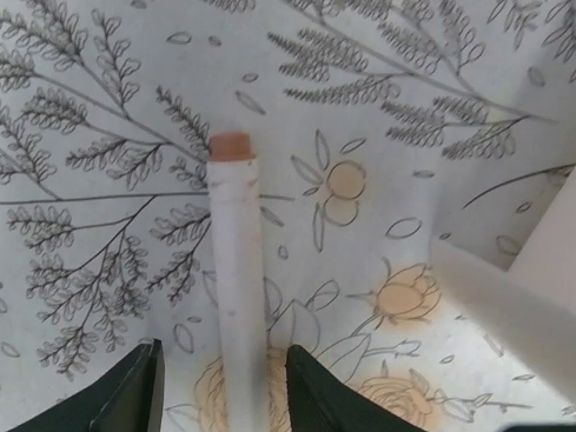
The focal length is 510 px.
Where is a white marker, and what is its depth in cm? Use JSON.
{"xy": [236, 292], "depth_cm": 14.4}
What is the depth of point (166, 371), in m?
0.16
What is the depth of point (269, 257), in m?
0.14
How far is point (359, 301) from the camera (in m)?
0.15
